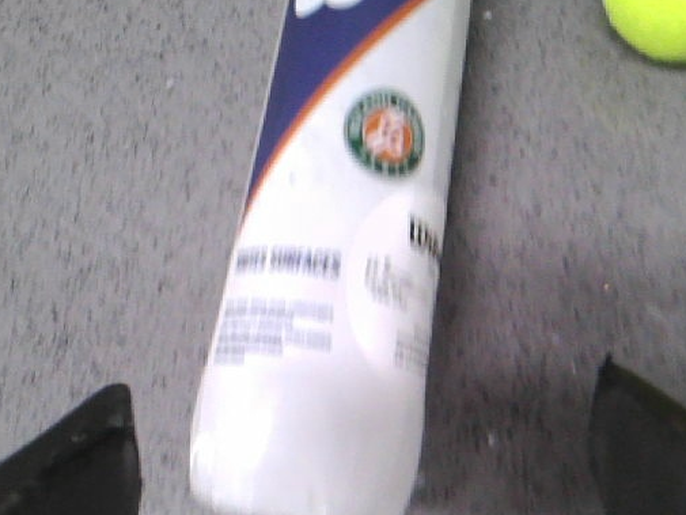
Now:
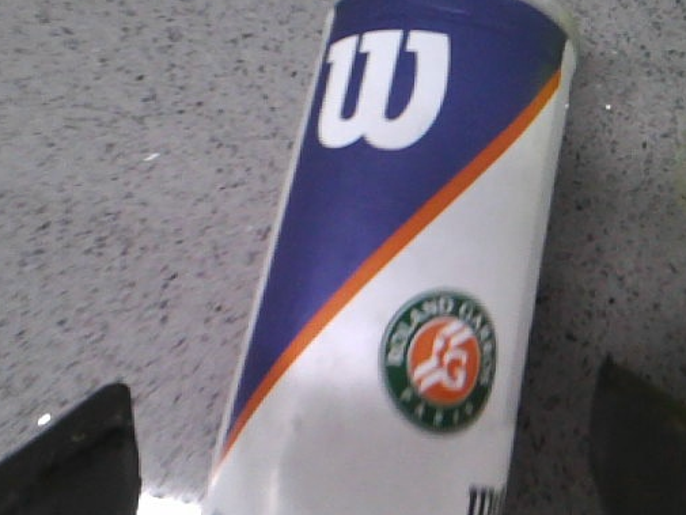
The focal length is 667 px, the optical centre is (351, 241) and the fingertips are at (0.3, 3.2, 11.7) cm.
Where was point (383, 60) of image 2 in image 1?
out of view
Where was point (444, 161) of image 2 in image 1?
[379, 11]
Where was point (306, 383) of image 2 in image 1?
[296, 152]
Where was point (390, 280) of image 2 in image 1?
[347, 84]
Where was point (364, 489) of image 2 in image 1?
[338, 211]
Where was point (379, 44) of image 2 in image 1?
out of view
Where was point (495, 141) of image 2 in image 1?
[414, 0]
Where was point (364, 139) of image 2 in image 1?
[325, 6]
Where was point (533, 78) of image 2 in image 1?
out of view
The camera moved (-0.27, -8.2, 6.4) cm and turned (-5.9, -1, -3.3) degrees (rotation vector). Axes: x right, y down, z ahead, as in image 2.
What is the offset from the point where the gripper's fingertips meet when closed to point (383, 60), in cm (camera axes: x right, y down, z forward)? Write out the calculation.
Same point in image 1: out of view, so can't triangulate
Depth by eye ≈ 16.5 cm
Right of the camera = (x - centre x) * depth / focal length = (383 - 351) * 16.5 / 667 = 0.8 cm
Down from the camera = (y - centre y) * depth / focal length = (60 - 241) * 16.5 / 667 = -4.5 cm
Offset = (right, down, depth) - fingertips = (0.8, -4.5, 16.5) - (0.3, 3.2, 11.7) = (0.5, -7.7, 4.8) cm
Between the fingers? no
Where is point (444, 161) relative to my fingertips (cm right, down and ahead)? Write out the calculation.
Same point in image 1: (379, 11)
Lens distortion: small
With the camera's turn undone = (379, 11) rotated by (5.9, 1, 3.3) degrees = (408, -67)
Parallax in y = -67 - 161 = -228 px
Pixels from centre = -67 - 241 = -308 px
Depth = (focal length * move down - pixels from centre * move ahead) / parallax = (667 * (-8.2) - (-308) * 6.4) / (-228) = (-5469.4 - (-1971.2)) / (-228) = -3498.2 / (-228) = 15.3 cm
Right of the camera = (x - centre x) * depth / focal length = (444 - 351) * 15.3 / 667 = 2.1 cm
Down from the camera = (y - centre y) * depth / focal length = (161 - 241) * 15.3 / 667 = -1.8 cm
Offset = (right, down, depth) - fingertips = (2.1, -1.8, 15.3) - (0.3, 3.2, 11.7) = (1.8, -5.0, 3.6) cm
Between the fingers? no
